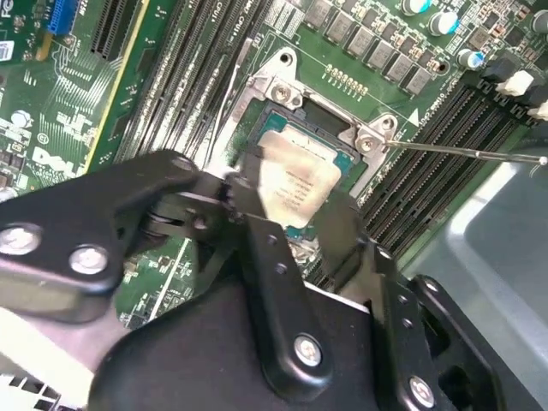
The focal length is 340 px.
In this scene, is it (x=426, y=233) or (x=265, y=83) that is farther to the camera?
(x=426, y=233)

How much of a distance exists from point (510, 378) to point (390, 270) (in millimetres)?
43

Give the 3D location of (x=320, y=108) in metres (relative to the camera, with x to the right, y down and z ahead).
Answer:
(0.022, -0.043, 0.155)

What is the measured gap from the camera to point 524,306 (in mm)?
134

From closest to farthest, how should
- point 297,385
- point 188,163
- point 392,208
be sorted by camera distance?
point 297,385
point 188,163
point 392,208

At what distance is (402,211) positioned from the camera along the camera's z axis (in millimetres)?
181

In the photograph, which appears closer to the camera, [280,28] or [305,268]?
[280,28]

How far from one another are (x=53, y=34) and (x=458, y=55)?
0.172 m

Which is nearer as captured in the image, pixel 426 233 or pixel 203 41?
pixel 203 41

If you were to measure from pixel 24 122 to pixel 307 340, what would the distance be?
0.540ft

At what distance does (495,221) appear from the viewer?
0.543 feet

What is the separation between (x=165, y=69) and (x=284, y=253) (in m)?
0.105

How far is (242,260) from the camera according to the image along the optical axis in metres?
0.085

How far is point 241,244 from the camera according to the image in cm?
8.7

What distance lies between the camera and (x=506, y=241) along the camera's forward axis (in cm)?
15.5

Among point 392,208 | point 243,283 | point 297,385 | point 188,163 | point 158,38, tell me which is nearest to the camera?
point 297,385

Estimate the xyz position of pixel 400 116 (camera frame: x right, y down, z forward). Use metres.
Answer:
(0.060, -0.041, 0.159)

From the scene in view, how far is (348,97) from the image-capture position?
0.507 feet

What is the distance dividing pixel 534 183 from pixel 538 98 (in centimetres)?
4.0

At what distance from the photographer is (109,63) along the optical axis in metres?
0.147

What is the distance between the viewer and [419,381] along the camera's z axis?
69 mm

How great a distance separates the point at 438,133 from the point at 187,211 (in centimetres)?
12.7

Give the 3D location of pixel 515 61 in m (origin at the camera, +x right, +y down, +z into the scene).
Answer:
(0.101, -0.059, 0.139)
